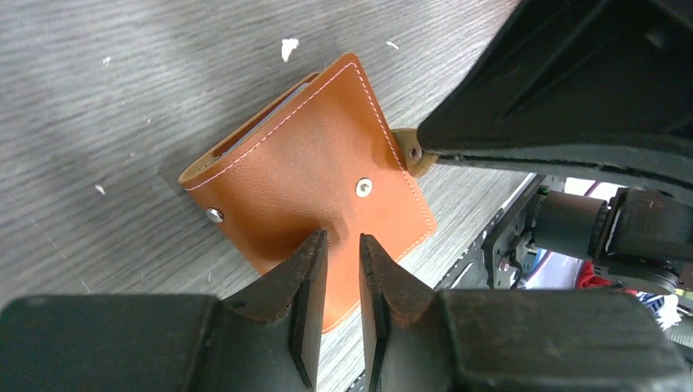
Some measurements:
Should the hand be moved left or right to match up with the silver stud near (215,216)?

Left.

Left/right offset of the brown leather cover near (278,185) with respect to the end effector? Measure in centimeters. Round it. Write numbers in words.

Two centimetres left.

